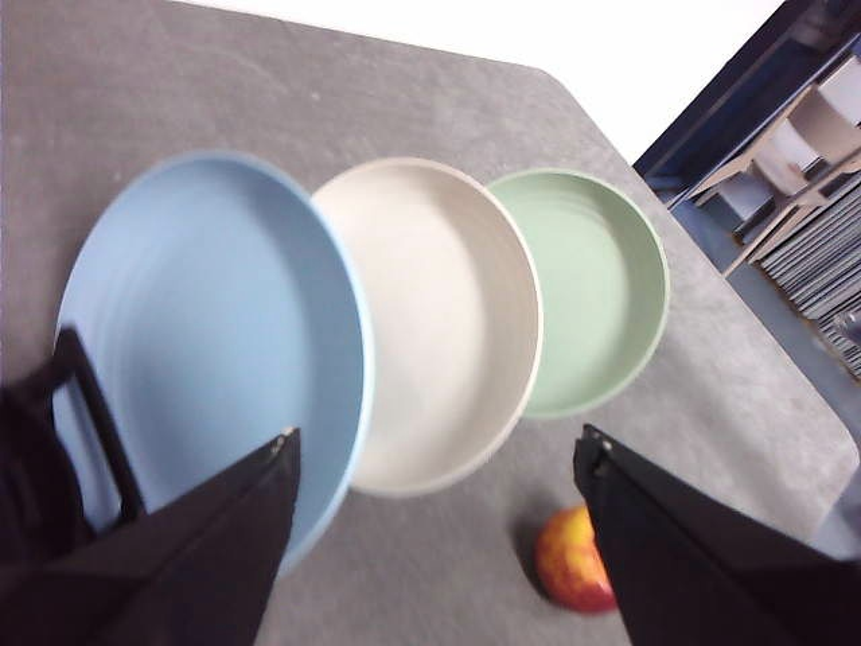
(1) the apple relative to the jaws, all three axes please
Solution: Right: 8.9 cm, down: 21.4 cm, forward: 20.4 cm
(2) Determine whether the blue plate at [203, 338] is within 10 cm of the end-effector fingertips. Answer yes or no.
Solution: No
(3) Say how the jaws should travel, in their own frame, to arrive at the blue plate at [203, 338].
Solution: Left: 12.1 cm, down: 4.5 cm, forward: 17.6 cm
